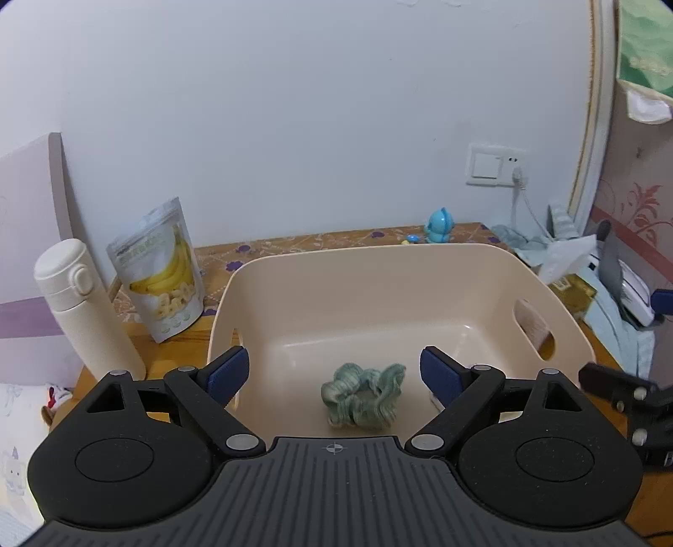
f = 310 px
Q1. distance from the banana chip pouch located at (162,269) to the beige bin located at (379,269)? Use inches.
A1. Looks like 10.0 in.

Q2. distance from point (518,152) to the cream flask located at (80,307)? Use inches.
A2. Looks like 31.1 in.

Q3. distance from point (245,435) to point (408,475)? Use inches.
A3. Looks like 1.5 in.

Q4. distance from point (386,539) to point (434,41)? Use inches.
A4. Looks like 24.3 in.

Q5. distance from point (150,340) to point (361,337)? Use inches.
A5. Looks like 11.0 in.

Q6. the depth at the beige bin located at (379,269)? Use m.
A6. Estimated at 0.327 m.

